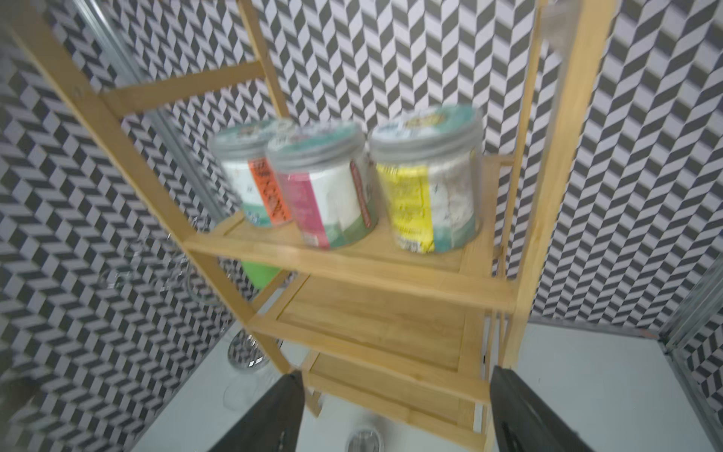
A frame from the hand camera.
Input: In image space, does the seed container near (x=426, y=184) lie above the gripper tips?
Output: Yes.
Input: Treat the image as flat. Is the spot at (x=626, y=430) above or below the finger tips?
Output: The spot at (x=626, y=430) appears below the finger tips in the image.
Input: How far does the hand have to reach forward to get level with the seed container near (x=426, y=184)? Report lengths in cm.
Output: 10.4 centimetres more.
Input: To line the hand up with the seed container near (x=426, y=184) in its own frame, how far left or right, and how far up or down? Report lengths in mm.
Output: It's 31 millimetres to the right and 41 millimetres up in the gripper's frame.
